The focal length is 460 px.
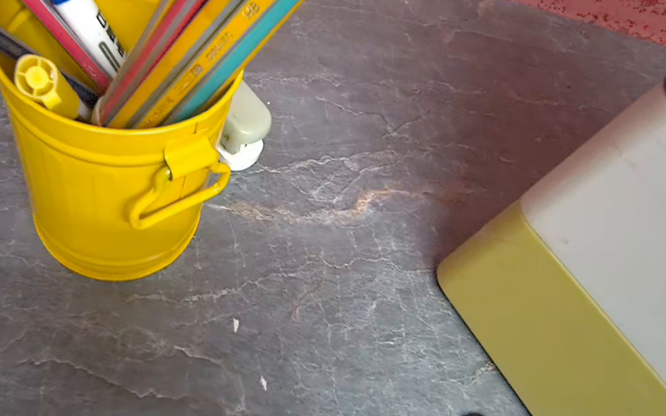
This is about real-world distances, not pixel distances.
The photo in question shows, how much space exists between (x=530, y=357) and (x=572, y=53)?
0.325 meters

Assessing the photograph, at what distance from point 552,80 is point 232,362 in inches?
14.41

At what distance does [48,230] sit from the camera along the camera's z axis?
19.6 centimetres

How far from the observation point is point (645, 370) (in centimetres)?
22.0

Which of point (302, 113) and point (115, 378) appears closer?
point (115, 378)

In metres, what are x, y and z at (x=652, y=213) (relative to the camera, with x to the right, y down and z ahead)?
(0.109, 0.001, 0.197)

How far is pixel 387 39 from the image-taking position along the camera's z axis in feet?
1.312

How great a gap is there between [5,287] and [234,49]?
16.2 cm

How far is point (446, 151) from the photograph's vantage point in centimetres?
35.6

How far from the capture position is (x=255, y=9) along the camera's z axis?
5.10 inches

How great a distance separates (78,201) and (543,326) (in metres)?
0.215

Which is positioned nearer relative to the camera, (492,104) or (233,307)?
(233,307)

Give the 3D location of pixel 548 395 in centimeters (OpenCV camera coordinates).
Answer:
(9.8, 8.3, 26.0)

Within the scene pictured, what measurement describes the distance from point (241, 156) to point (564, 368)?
0.610 feet

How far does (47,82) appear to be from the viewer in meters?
0.120

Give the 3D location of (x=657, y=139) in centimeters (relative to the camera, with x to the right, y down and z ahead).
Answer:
(10.6, -2.3, 18.7)

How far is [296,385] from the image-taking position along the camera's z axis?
0.234m

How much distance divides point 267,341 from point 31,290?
119 millimetres

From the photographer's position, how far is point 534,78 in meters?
0.441

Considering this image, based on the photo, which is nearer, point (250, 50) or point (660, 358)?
point (250, 50)

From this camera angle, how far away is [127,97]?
0.153m

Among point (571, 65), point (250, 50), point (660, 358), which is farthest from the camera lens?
point (571, 65)

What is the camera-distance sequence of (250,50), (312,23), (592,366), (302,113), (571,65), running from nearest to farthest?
(250,50)
(592,366)
(302,113)
(312,23)
(571,65)
